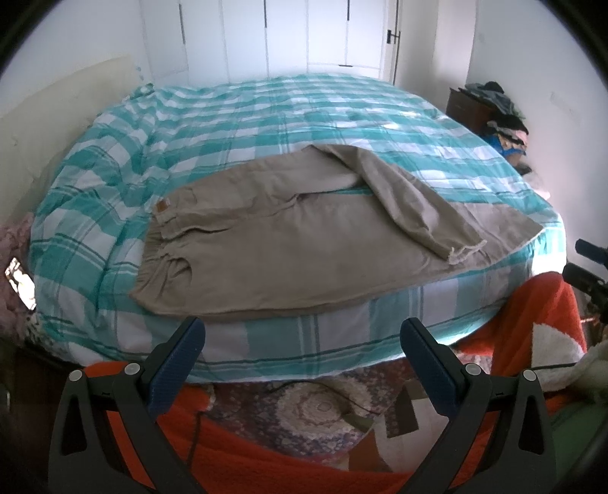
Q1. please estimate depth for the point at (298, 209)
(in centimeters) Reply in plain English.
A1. The z-distance from the camera to the point at (298, 209) is 43.8 cm.

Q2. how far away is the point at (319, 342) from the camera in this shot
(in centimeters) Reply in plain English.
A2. Seen from the camera, the point at (319, 342) lies at a depth of 30.7 cm.

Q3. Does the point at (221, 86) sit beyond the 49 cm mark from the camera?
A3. yep

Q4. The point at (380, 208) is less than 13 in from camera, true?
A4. nope

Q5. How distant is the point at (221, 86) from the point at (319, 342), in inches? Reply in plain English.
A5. The estimated distance from the point at (221, 86) to the point at (319, 342) is 62.7 in.

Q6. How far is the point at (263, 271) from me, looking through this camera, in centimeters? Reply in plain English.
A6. From the lens, the point at (263, 271) is about 34.0 cm away.

